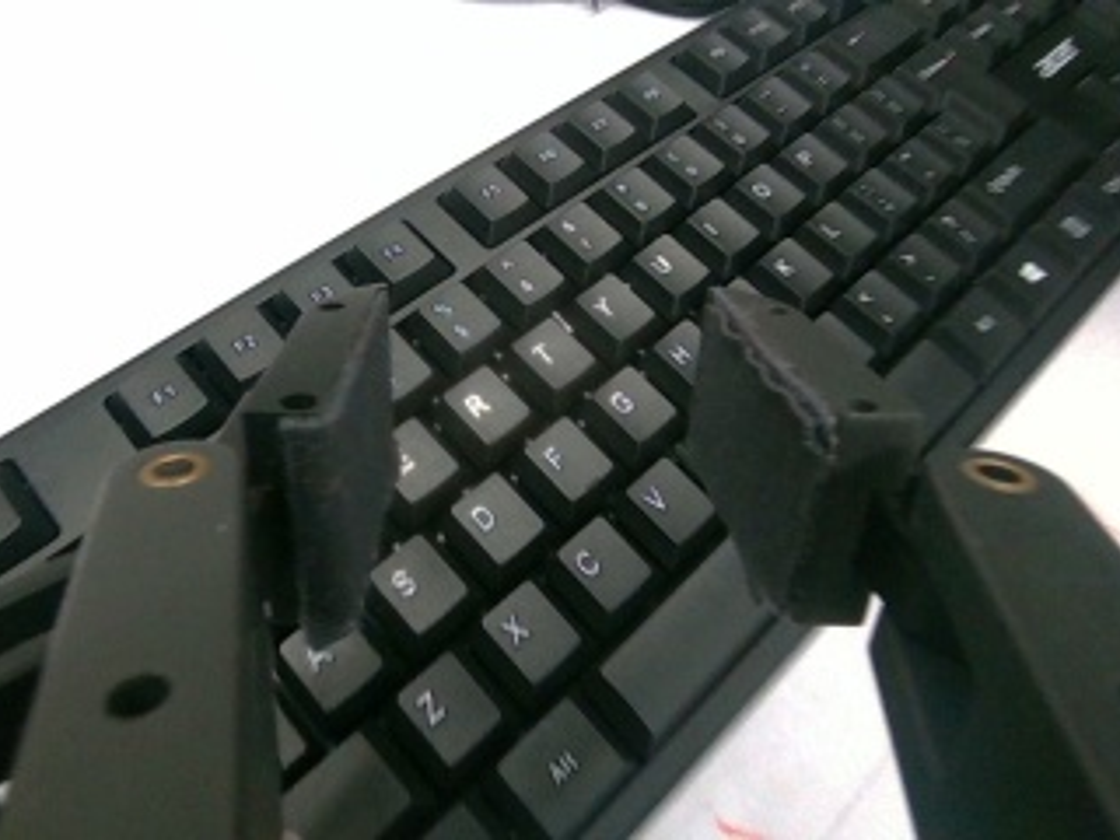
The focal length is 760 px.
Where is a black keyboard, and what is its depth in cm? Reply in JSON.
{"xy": [908, 166], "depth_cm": 19.6}
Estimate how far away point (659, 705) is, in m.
0.13
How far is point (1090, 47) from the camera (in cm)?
23.7
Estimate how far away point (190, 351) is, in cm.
15.3
